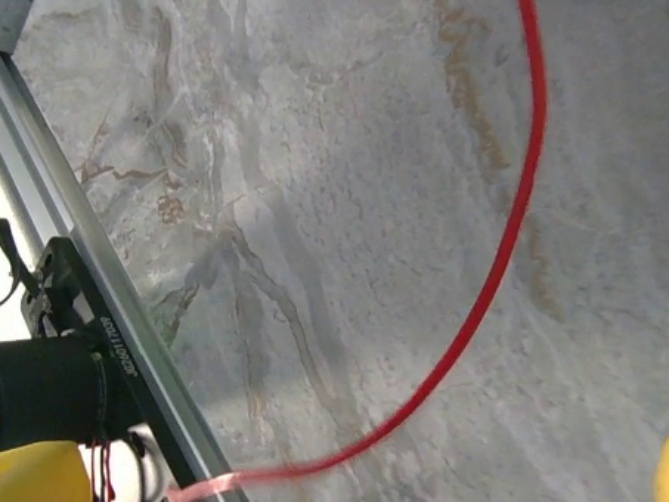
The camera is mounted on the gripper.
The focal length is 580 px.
Input: Please give distance of the black bracket located at (x=92, y=322) from point (x=421, y=300).
Output: roughly 22.1 cm
Input: how far is it point (x=3, y=146) to point (x=386, y=9)
Output: About 36.1 cm, straight-line.
Input: What's the straight distance from point (x=629, y=11) over to point (x=272, y=397)?
Output: It comes to 20.5 cm.
Input: Give me the range from the camera to the black bracket located at (x=92, y=322).
Output: Maybe 34.8 cm.
Input: Is point (x=629, y=11) located more distant from the camera compared to point (x=170, y=321)?
Output: No.
Input: Which is closer to the camera if you compare point (x=386, y=9) and point (x=3, y=146)?
Output: Should be point (x=386, y=9).
Input: For this image, determine the depth of point (x=421, y=300).
Output: 21.5 cm from the camera.
